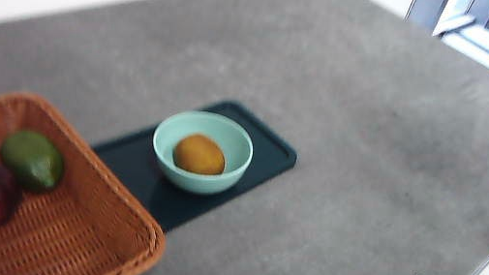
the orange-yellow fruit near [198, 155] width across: 6cm
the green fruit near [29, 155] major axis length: 7cm
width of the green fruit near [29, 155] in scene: 5cm
